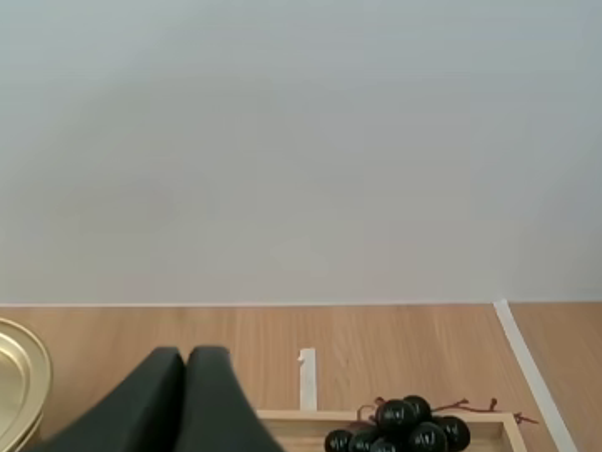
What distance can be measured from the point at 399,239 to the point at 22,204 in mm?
312

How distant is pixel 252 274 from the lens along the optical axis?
1.823ft

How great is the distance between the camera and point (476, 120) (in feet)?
1.59

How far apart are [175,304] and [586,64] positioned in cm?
37.8

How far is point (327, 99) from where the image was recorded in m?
0.48

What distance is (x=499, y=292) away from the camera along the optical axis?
561 millimetres

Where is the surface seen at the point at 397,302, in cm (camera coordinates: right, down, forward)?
(8.2, 6.5, 56.8)

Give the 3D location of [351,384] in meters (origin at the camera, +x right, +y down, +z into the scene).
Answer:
(0.036, 0.116, 0.484)

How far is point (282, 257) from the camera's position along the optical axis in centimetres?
54.7

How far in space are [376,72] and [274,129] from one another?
0.283ft

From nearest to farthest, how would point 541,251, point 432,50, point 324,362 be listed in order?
point 432,50
point 324,362
point 541,251

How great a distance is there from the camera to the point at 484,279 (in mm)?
555

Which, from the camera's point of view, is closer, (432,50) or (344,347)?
(432,50)

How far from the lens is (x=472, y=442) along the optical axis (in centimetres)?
42.2

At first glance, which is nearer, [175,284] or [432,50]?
[432,50]

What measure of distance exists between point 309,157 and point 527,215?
180 millimetres

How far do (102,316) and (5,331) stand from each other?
14.0 cm

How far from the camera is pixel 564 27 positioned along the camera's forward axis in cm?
45.1

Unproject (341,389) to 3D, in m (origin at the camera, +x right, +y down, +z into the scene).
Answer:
(0.028, 0.118, 0.479)

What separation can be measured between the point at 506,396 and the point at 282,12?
1.019 ft

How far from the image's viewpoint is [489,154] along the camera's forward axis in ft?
1.64

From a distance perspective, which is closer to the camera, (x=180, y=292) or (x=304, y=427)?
(x=304, y=427)

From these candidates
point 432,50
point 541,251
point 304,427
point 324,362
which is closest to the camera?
point 304,427
